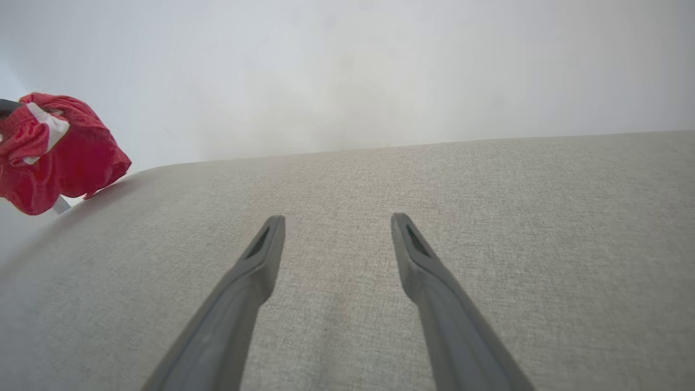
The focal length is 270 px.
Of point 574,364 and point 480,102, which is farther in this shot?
point 480,102

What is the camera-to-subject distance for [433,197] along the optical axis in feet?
0.705

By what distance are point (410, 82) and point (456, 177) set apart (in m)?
0.296

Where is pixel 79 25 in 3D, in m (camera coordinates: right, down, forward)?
(-0.658, -0.465, 0.606)

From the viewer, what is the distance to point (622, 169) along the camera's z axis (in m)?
0.200

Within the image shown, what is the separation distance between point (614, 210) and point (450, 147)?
16.9cm

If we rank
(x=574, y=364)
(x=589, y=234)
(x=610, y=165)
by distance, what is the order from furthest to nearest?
(x=610, y=165) → (x=589, y=234) → (x=574, y=364)

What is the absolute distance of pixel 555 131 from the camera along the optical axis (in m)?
0.425

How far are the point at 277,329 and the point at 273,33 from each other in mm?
527

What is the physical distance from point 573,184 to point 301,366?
0.737ft

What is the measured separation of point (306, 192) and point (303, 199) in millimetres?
14

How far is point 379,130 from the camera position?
52.2 cm

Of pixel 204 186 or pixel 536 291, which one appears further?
pixel 204 186

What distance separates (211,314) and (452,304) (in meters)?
0.063

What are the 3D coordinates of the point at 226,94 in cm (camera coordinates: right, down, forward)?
(-26.8, -26.7, 58.5)

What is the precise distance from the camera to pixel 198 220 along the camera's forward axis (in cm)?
26.7

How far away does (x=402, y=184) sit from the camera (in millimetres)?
243

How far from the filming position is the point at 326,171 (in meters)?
0.307

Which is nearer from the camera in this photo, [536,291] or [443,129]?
[536,291]

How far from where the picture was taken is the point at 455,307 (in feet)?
0.231

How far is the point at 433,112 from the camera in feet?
1.548

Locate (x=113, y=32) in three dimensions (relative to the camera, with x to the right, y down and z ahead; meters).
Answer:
(-0.543, -0.424, 0.588)

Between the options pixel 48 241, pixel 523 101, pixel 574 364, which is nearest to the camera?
pixel 574 364
